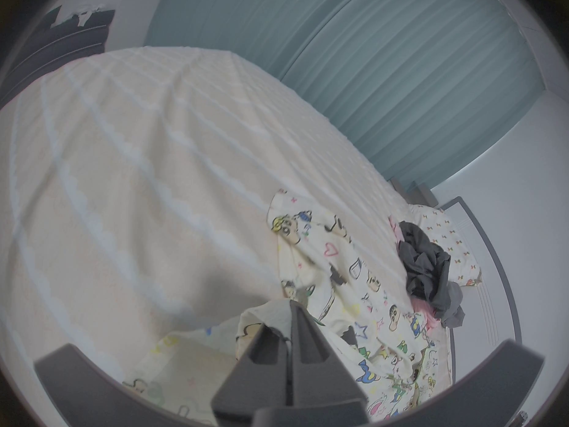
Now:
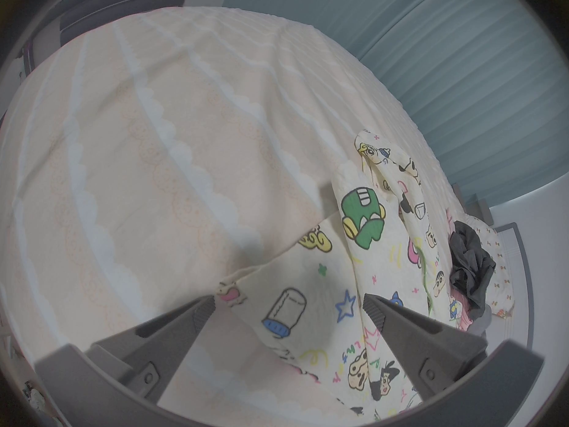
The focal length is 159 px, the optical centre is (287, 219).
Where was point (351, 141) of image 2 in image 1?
[262, 220]
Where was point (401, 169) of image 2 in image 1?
[327, 229]
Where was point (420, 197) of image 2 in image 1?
[353, 255]
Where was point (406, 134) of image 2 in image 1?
[334, 155]
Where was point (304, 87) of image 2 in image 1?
[195, 162]
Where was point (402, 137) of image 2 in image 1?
[330, 165]
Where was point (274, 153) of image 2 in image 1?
[161, 311]
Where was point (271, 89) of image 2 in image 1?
[146, 197]
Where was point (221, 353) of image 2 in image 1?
out of view
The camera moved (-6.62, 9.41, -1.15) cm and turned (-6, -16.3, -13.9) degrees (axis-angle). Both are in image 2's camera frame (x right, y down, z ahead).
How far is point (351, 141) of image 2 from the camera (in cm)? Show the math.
In image 1: (262, 220)
Lens distortion: too large to triangulate
Estimated depth ≈ 20.8 cm
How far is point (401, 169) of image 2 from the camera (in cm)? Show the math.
In image 1: (327, 229)
Lens distortion: too large to triangulate
Estimated depth ≈ 20.9 cm
